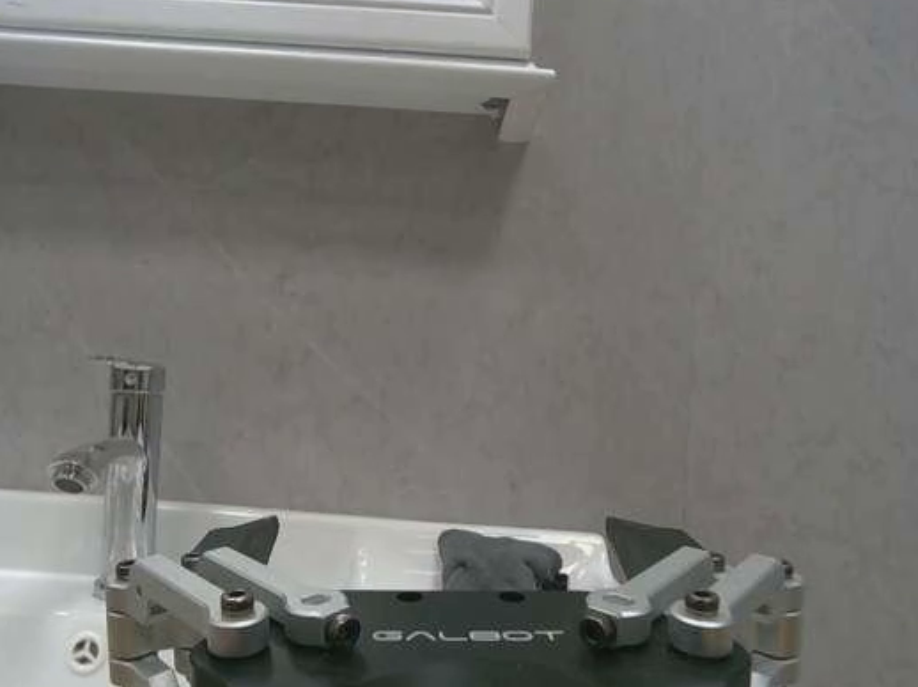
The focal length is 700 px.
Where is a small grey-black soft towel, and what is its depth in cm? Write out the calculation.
Location: (479, 562)
Edge pixels: (442, 560), (560, 560)
Size in the image = 560 - 442 = 118 px
Physical size ≈ 9.7 cm
Distance = focal length · physical size / size in the image = 700 · 9.7 / 118 = 57.5 cm
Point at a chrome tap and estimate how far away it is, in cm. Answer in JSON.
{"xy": [128, 491], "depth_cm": 56.1}
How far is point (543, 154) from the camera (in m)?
0.658
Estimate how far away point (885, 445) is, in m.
0.638
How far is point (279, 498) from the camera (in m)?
0.644
